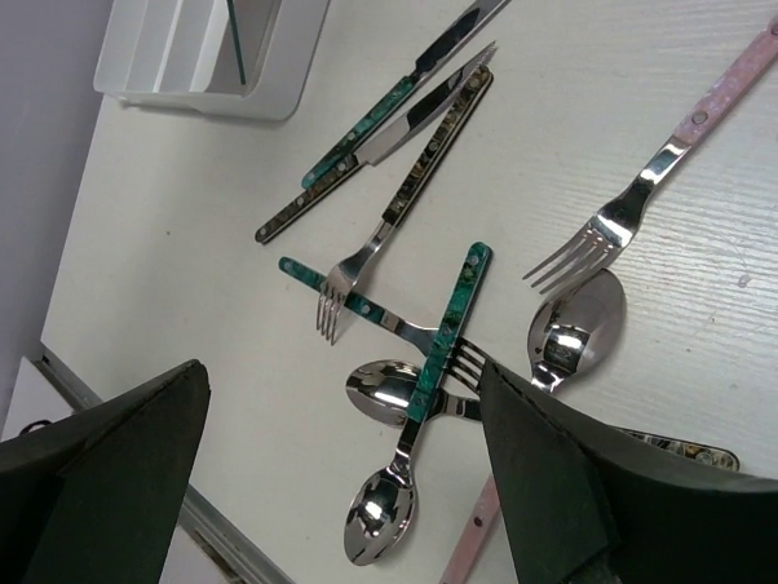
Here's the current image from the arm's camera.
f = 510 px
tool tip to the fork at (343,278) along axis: 16.3cm
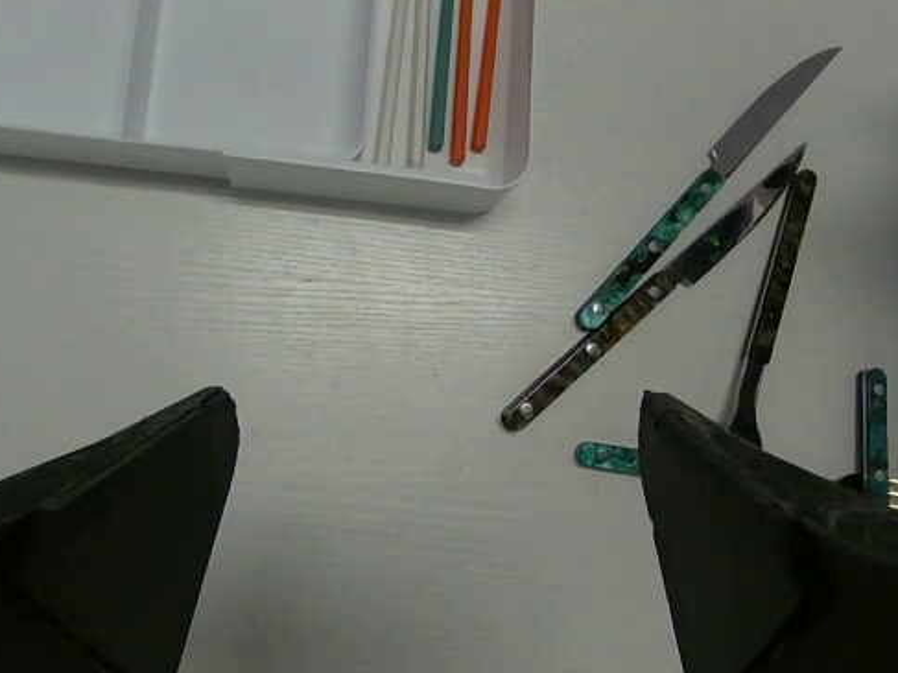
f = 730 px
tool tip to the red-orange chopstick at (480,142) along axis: 22.0cm
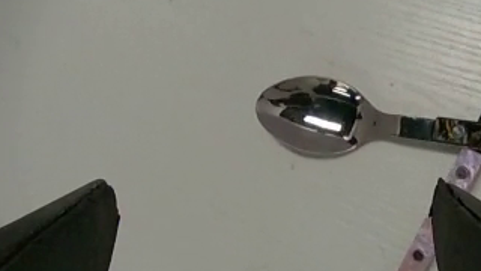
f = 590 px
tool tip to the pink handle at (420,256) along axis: 5.5cm
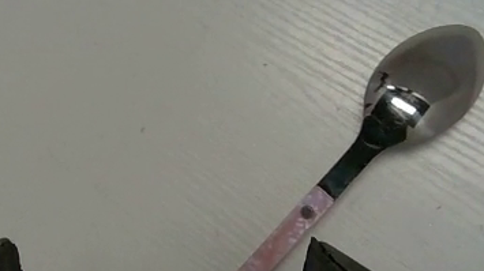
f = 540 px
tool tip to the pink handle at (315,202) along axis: 7.3cm
